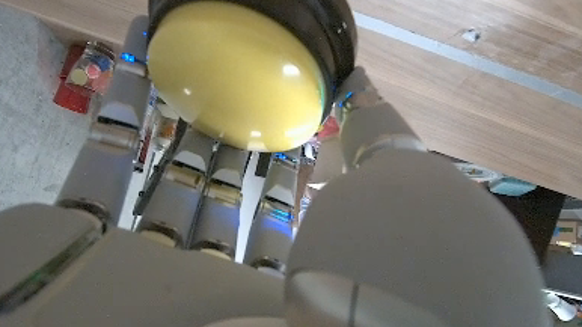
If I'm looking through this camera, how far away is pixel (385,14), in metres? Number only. 0.332
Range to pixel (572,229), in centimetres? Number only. 159.0
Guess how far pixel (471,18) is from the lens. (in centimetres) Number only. 31.3
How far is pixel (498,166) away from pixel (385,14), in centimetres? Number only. 44.4
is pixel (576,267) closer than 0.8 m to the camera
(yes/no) No.
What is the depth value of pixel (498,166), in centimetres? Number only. 63.7
